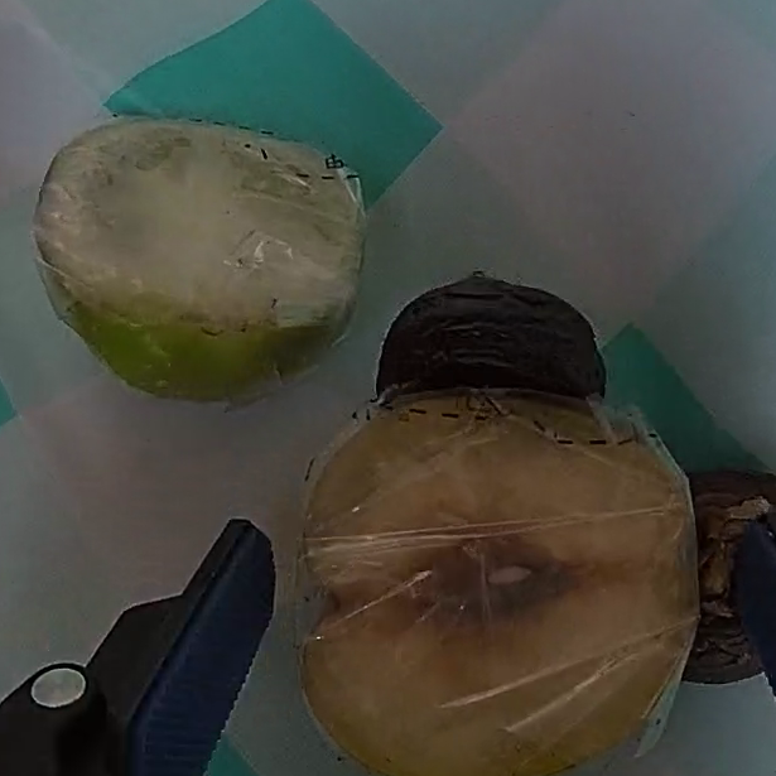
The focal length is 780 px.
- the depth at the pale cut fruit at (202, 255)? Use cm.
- Approximately 12.2 cm.
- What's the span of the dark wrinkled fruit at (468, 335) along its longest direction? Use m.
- Approximately 0.035 m.
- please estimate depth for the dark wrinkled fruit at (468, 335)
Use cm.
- Approximately 12.7 cm.
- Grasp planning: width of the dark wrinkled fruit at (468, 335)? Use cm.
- Approximately 2.0 cm.
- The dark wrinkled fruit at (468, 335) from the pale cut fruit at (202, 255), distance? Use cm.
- Approximately 4.6 cm.
